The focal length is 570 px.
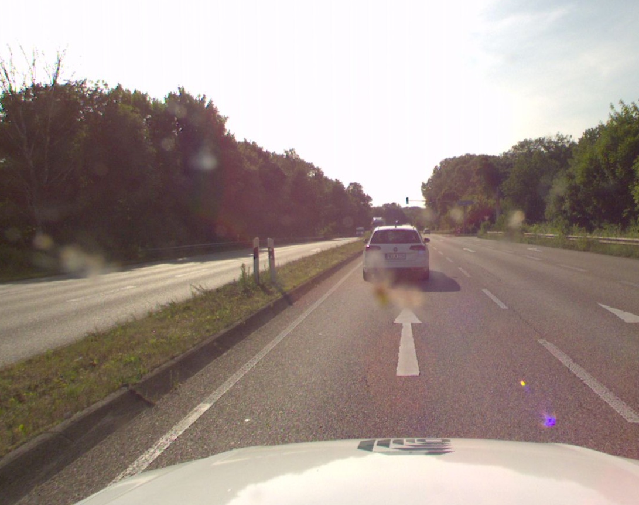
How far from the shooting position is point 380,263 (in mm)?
13804

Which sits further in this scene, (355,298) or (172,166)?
(172,166)

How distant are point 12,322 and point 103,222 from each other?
32.2m

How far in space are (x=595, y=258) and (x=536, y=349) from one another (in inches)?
683

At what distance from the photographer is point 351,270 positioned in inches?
723

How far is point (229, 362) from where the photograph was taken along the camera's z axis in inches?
260

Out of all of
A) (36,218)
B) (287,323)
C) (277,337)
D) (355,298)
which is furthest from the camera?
(36,218)

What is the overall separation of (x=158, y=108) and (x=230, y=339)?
47.0 m

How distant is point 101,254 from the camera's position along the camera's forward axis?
119ft

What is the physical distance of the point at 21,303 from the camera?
14197 mm

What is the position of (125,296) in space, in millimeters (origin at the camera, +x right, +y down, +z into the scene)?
(-4419, 966, 14148)

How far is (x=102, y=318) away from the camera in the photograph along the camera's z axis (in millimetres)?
10305

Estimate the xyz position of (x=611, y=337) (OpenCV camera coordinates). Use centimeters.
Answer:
(383, 110, 701)

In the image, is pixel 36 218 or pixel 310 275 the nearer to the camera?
pixel 310 275

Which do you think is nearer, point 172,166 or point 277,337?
point 277,337

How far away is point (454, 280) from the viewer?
48.5ft

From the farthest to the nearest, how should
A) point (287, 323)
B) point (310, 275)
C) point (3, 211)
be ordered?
1. point (3, 211)
2. point (310, 275)
3. point (287, 323)

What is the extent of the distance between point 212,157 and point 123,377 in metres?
51.9

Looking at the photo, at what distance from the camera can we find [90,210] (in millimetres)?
40912

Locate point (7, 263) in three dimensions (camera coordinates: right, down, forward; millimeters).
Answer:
(-14126, 402, 28652)

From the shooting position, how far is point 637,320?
8180 mm

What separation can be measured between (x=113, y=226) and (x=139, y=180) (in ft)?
13.9

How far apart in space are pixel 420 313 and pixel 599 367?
13.6 ft
